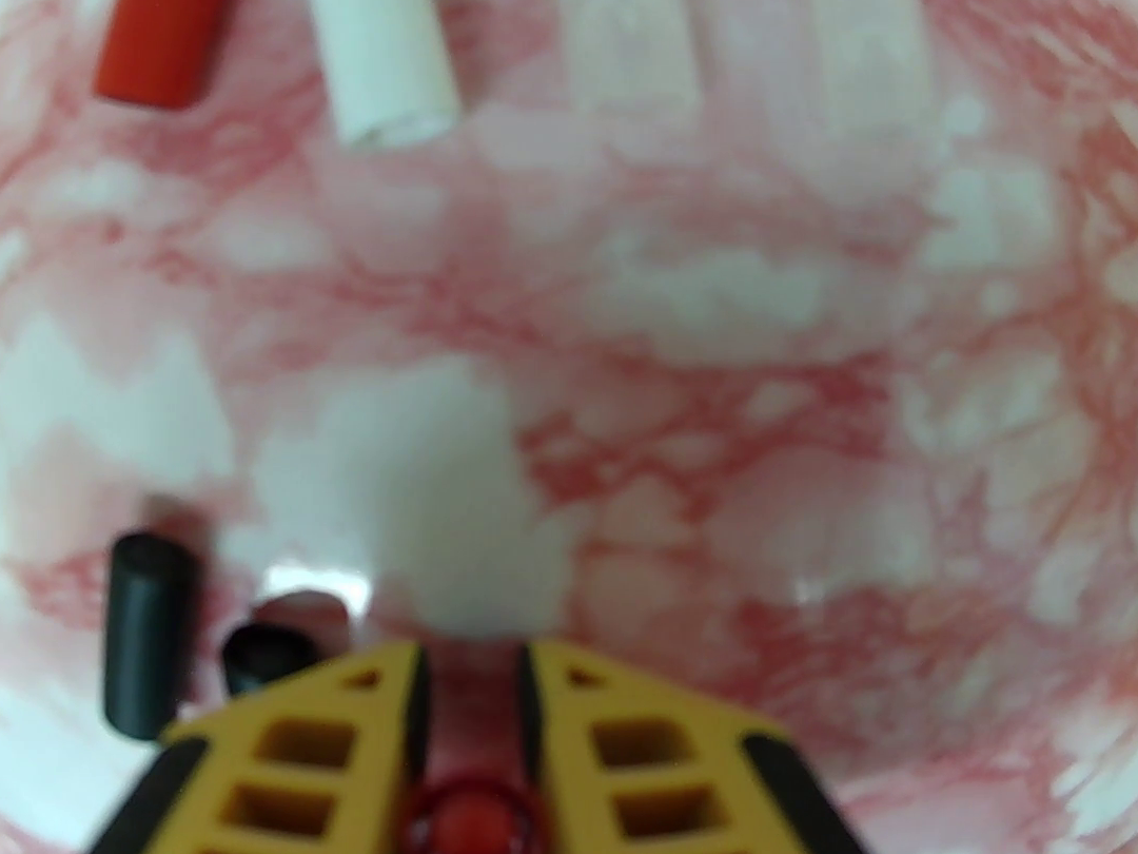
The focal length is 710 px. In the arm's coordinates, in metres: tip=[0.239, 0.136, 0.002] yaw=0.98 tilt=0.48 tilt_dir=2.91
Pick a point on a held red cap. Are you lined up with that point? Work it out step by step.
Held red cap: at (473, 829)
Where the gripper would land: (492, 680)
Offset right in the picture ≈ 0.003 m
Offset up in the picture ≈ -0.006 m
Picture right, in the arm's axes = (cos(yaw), sin(yaw)) = (cos(0.98), sin(0.98)) = (0.557, 0.830)
Picture up, in the arm's axes = (-sin(yaw), cos(yaw)) = (-0.830, 0.557)
Move = offset right × picture right + offset up × picture up = 0.003 × (0.557, 0.830) + (-0.006) × (-0.830, 0.557) = (0.007, -0.001) m
Goal = tip + move = (0.239, 0.136) + (0.007, -0.001) = (0.246, 0.135) m
Length of the move = √(0.007² + (-0.001)²) = 0.007 m
Lined up (within 0.02 m)? 0.007 < 0.02, so yes
